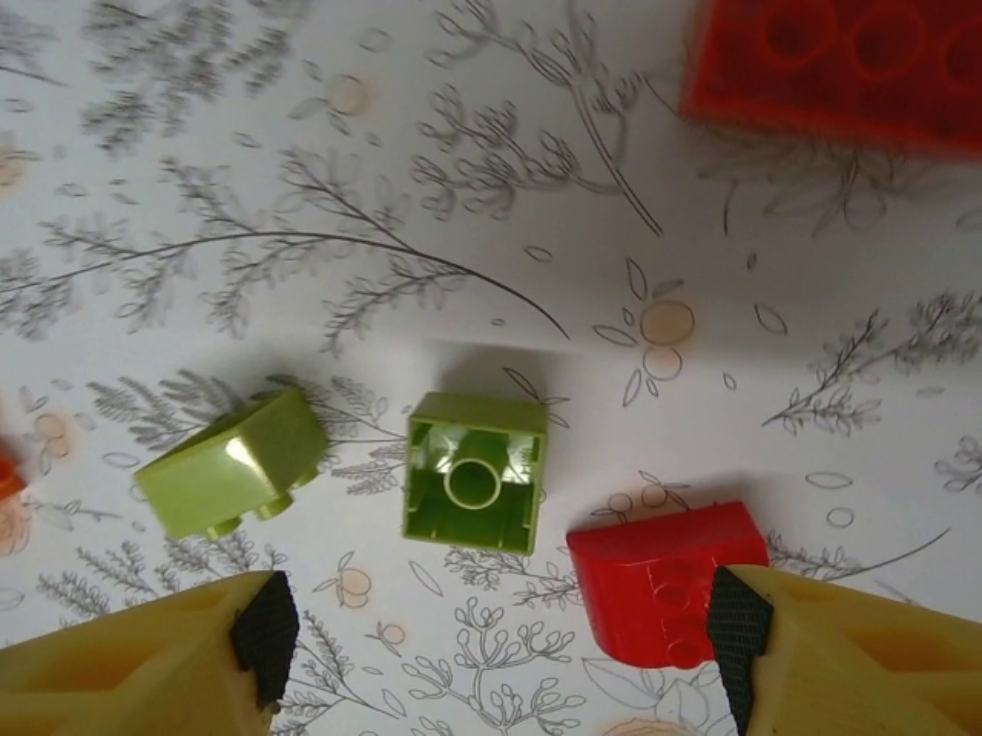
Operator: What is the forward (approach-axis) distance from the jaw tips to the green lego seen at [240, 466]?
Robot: 4.3 centimetres forward.
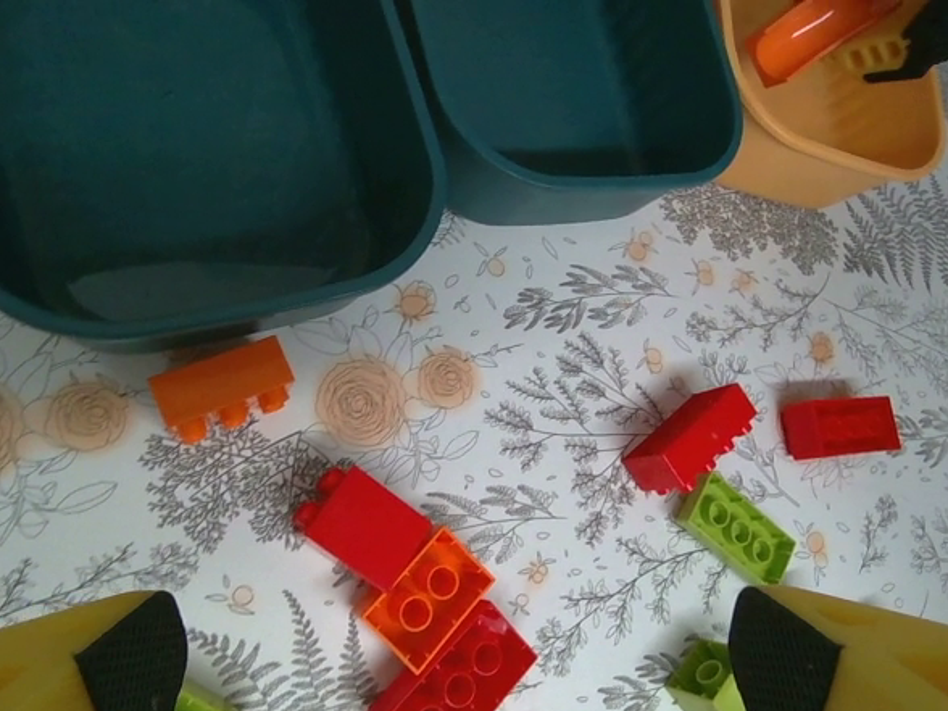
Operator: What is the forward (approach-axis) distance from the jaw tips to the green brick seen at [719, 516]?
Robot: 18.9 centimetres forward.
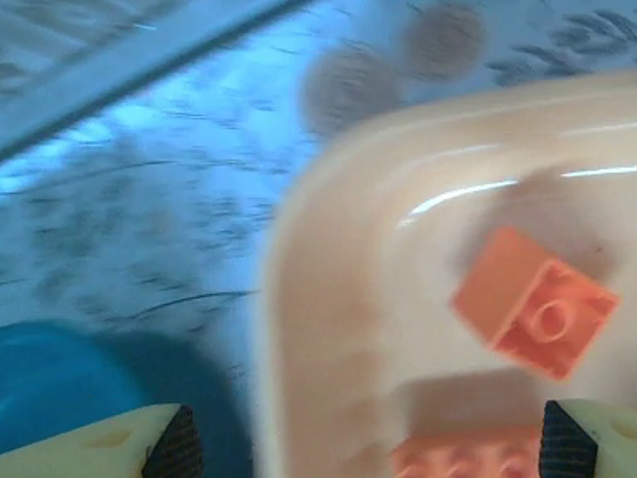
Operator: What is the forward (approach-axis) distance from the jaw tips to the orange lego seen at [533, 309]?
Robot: 8.4 centimetres forward.
